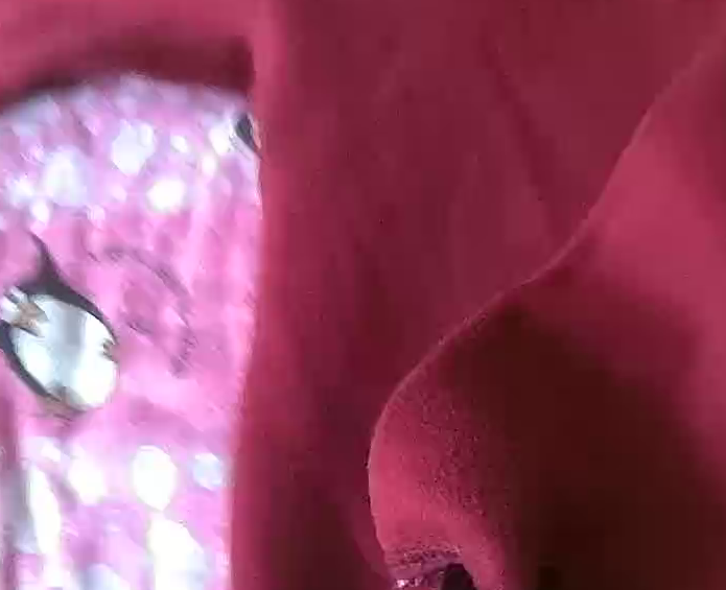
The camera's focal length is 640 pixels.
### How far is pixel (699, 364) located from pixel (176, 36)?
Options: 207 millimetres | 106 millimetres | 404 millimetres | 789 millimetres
207 millimetres

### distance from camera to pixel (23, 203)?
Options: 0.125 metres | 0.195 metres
0.195 metres

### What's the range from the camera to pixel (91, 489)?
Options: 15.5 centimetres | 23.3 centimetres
15.5 centimetres

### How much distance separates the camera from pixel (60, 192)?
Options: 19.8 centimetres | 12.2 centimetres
19.8 centimetres

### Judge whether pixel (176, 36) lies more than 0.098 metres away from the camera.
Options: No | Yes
Yes

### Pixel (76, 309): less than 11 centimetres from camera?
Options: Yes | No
No

